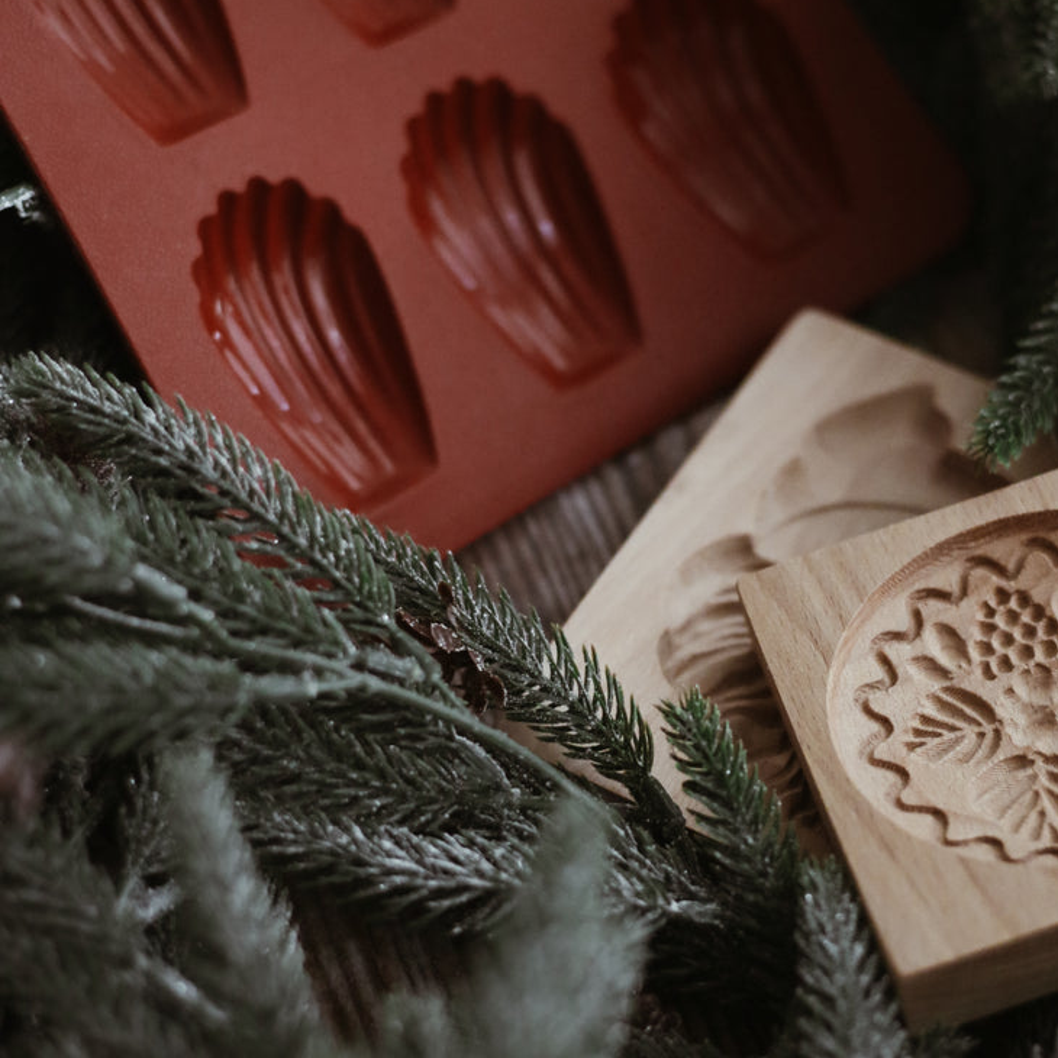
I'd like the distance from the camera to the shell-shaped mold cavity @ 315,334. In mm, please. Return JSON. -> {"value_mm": 498}
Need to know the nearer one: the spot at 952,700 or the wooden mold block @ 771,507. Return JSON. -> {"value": "spot at 952,700"}
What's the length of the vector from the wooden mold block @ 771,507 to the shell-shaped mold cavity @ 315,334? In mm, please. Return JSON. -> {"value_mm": 113}
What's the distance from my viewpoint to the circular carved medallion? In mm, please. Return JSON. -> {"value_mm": 407}
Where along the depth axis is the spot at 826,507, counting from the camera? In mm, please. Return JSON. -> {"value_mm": 473}
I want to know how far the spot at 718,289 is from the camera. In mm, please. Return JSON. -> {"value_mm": 515}
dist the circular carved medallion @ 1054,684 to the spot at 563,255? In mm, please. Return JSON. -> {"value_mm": 175}
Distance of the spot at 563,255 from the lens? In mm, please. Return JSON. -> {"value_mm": 520}
